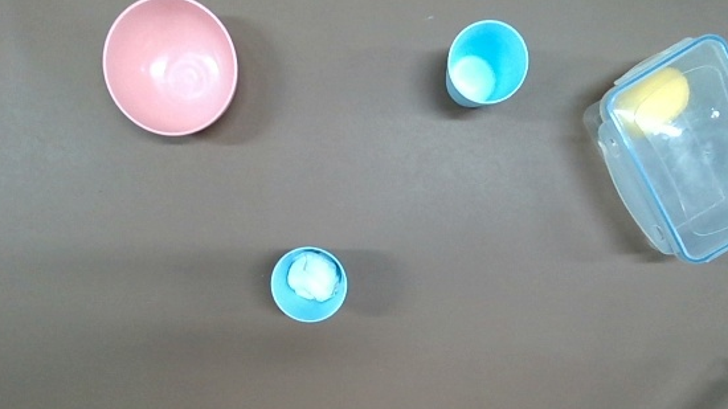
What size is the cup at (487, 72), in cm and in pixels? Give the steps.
True span ≈ 8.3 cm
Edges: (487, 20), (487, 105)
Span in pixels = 105 - 20 = 85 px
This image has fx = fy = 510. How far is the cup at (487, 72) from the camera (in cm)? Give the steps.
Depth = focal length · true span / span in pixels = 510 · 8.3 / 85 = 49.8 cm
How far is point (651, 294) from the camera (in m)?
0.604
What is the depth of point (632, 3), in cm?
55.3
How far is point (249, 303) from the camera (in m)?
0.604
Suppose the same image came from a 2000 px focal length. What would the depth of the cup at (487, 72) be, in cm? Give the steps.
Depth = focal length · true span / span in pixels = 2000 · 8.3 / 85 = 195.3 cm
